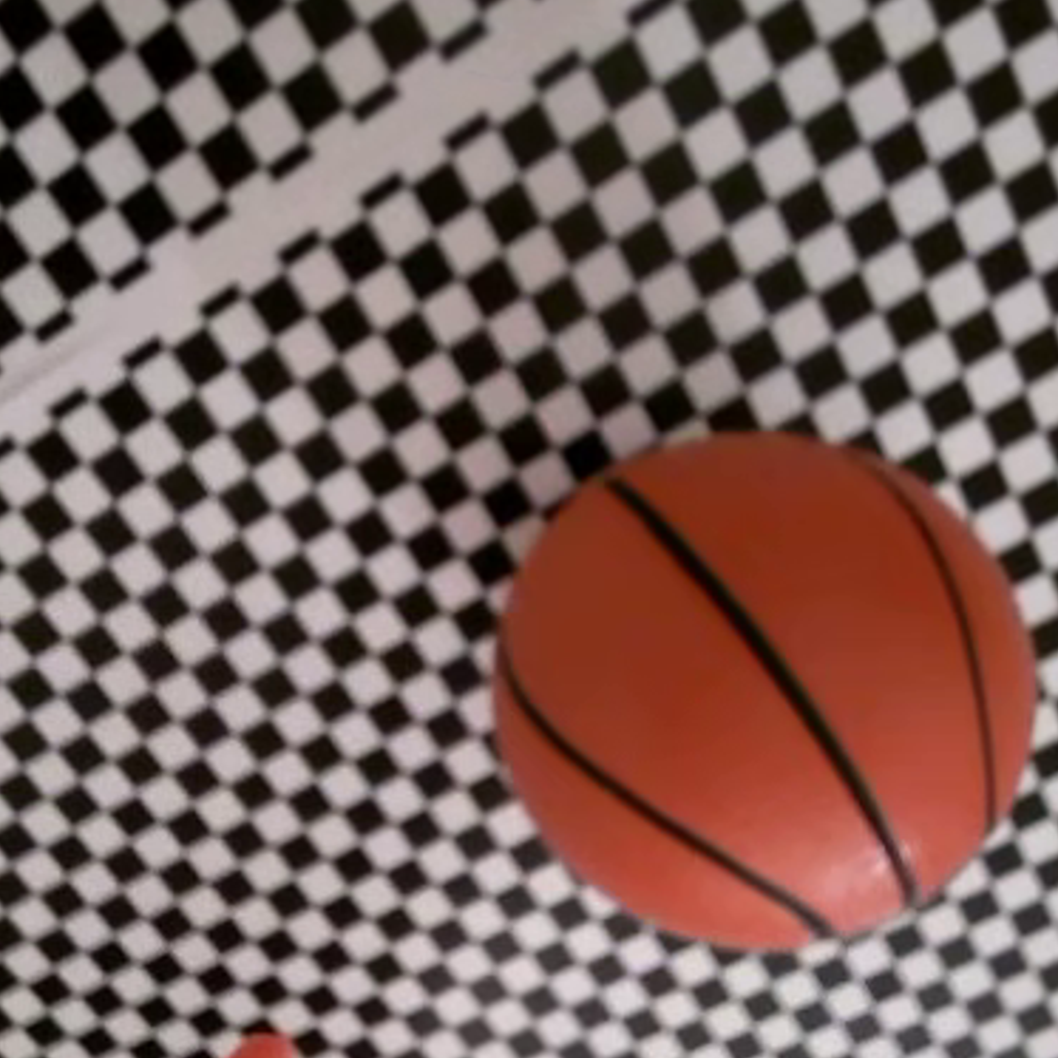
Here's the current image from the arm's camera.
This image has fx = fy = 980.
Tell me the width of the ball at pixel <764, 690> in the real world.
roughly 57 millimeters
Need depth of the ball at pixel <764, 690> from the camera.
roughly 98 millimeters
